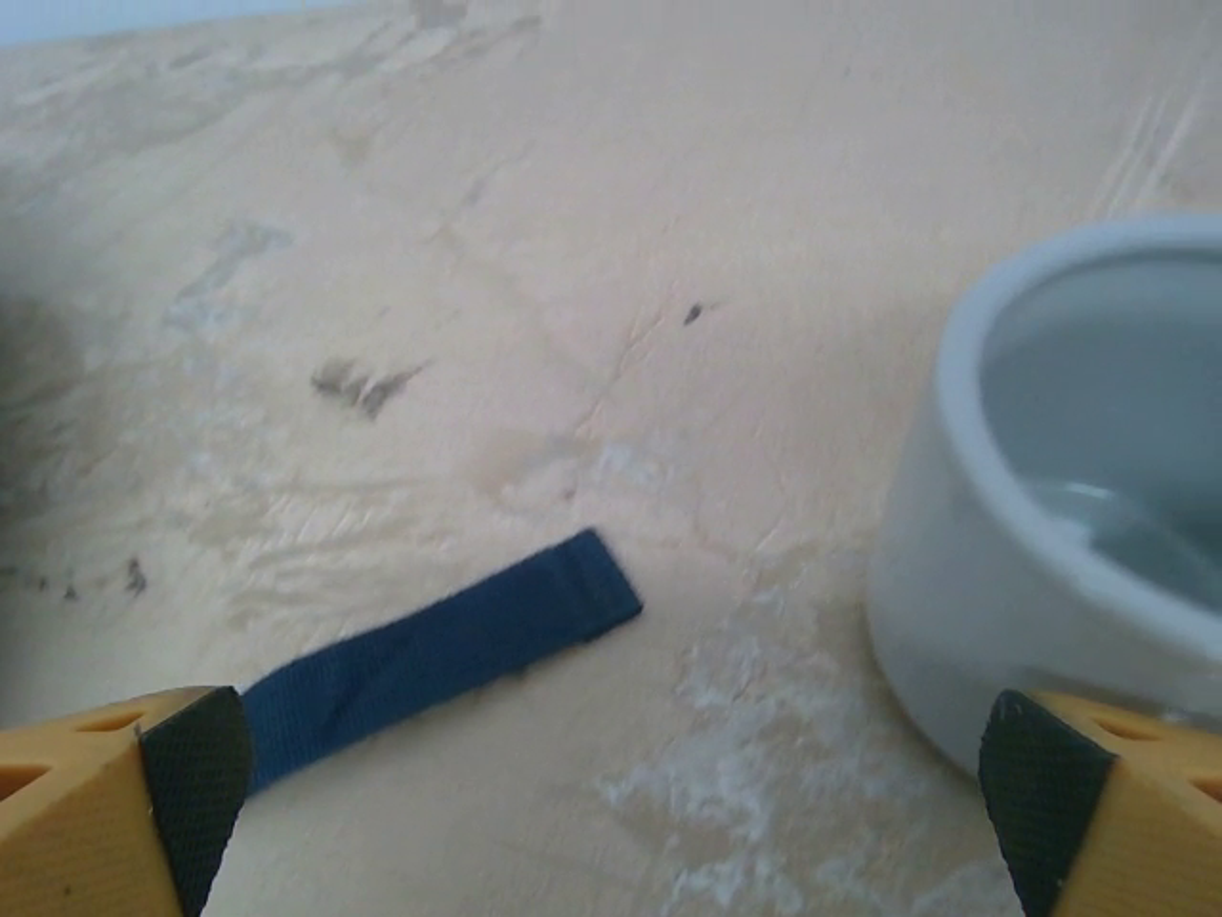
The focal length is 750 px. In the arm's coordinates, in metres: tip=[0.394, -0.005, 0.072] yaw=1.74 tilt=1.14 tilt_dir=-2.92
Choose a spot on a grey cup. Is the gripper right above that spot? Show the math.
Grey cup: pixel (1070, 554)
Going straight down, the gripper lands at: (655, 842)
Error right in the image: about 0.053 m
Error up in the image: about 0.013 m
Image right, in the arm's axes = (cos(yaw), sin(yaw)) = (cos(1.74), sin(1.74)) = (-0.168, 0.986)
Image up, in the arm's axes = (-sin(yaw), cos(yaw)) = (-0.986, -0.168)
Move = error right * image right + error up * image up = 0.053 * (-0.168, 0.986) + 0.013 * (-0.986, -0.168) = (-0.022, 0.050) m
New position = tip + move = (0.394, -0.005) + (-0.022, 0.050) = (0.372, 0.045) m
Length of the move = sqrt((-0.022)^2 + 0.050^2) = 0.055 m
Lined up (within 0.02 m)? 0.055 >= 0.02, so no
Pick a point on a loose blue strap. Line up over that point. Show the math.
Loose blue strap: pixel (430, 660)
Going straight down, the gripper lands at: (655, 842)
Error right in the image: about -0.048 m
Error up in the image: about 0.037 m
Image right, in the arm's axes = (cos(yaw), sin(yaw)) = (cos(1.74), sin(1.74)) = (-0.168, 0.986)
Image up, in the arm's axes = (-sin(yaw), cos(yaw)) = (-0.986, -0.168)
Move = error right * image right + error up * image up = -0.048 * (-0.168, 0.986) + 0.037 * (-0.986, -0.168) = (-0.028, -0.054) m
New position = tip + move = (0.394, -0.005) + (-0.028, -0.054) = (0.366, -0.059) m
Length of the move = sqrt((-0.028)^2 + (-0.054)^2) = 0.061 m
Lined up to begin with (within 0.02 m)? 0.061 >= 0.02, so no
